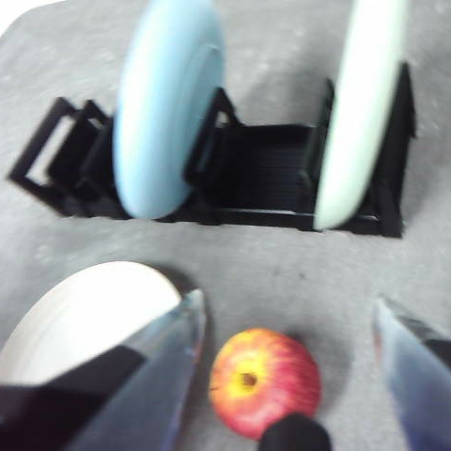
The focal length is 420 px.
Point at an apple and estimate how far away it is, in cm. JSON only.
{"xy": [263, 380], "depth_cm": 26.2}
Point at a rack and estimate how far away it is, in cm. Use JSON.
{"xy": [263, 175], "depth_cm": 42.8}
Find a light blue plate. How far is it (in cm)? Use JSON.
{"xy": [164, 109], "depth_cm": 29.0}
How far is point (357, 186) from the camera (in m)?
0.261
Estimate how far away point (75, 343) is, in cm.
40.5
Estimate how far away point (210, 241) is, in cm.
41.4
